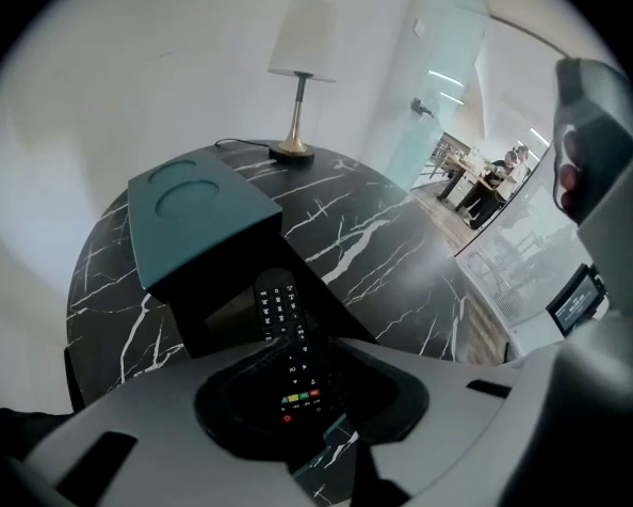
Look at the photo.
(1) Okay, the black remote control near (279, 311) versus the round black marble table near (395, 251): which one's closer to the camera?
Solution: black remote control
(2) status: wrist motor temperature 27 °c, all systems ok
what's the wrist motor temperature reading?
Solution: the wrist motor is at 27 °c.
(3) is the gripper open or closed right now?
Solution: it's closed around something, not fully shut.
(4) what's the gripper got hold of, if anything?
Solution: a black remote control
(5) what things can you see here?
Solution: table lamp, teal box, remote control, round marble table, small screen, glass door
